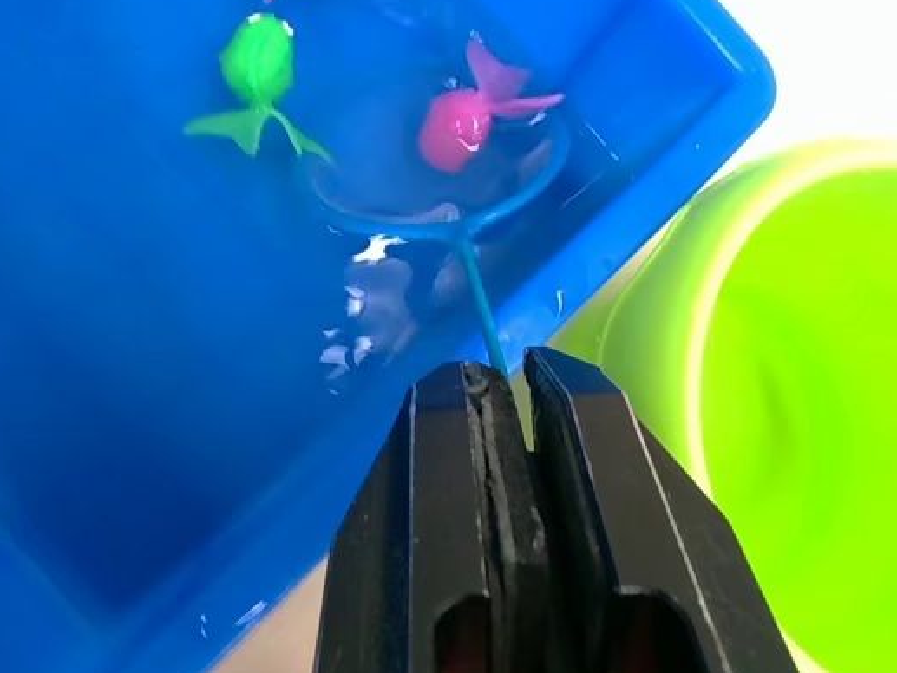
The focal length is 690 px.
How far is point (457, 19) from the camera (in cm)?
19.0
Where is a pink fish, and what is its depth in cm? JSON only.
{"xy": [465, 118], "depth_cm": 18.1}
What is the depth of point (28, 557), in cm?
14.5
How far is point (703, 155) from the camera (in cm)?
14.7
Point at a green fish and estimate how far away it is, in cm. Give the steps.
Location: (255, 65)
Edge pixels: (252, 155), (293, 34)
Apparent size = √((293 - 252)² + (155 - 34)²) = 128 px
True size ≈ 3.3 cm
Depth = focal length × true size / apparent size = 690 × 3.3 / 128 = 17.8 cm
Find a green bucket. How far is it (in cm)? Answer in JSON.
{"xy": [837, 441], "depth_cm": 18.7}
